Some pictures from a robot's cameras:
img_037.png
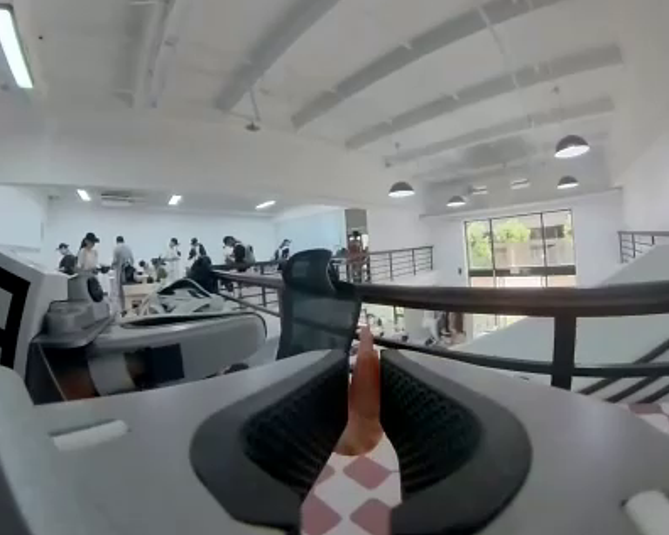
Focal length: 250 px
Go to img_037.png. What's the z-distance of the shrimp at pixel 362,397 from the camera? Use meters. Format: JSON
{"value_m": 0.11}
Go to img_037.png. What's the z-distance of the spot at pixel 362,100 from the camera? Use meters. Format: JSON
{"value_m": 3.67}
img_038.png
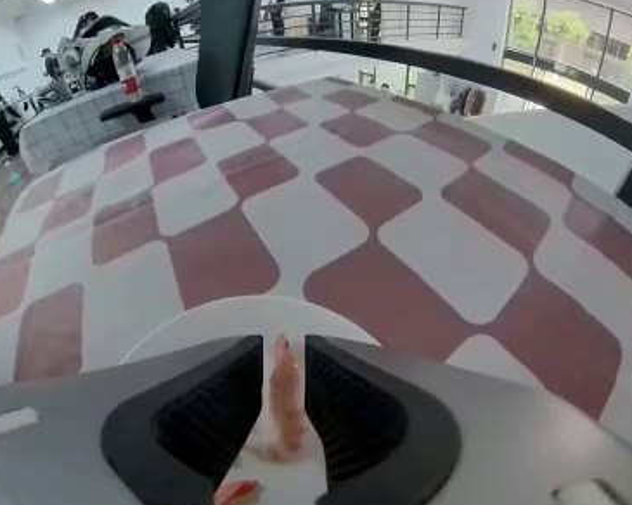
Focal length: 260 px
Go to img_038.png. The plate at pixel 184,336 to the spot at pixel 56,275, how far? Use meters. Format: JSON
{"value_m": 0.15}
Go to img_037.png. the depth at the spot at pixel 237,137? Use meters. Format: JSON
{"value_m": 3.94}
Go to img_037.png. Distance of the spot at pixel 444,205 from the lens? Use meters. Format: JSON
{"value_m": 5.92}
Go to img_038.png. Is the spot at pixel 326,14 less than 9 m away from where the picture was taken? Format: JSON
{"value": true}
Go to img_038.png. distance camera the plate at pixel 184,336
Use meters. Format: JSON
{"value_m": 0.13}
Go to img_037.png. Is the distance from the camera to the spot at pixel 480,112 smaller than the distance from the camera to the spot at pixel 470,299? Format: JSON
{"value": false}
